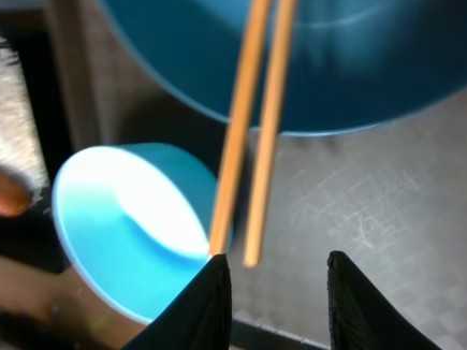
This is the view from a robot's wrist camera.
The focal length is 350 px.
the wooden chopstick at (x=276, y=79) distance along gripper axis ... 6.6cm
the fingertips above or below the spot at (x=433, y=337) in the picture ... above
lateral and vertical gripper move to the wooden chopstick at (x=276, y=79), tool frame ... right 0.2cm, then up 4.1cm
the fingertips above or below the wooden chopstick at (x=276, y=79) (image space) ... below
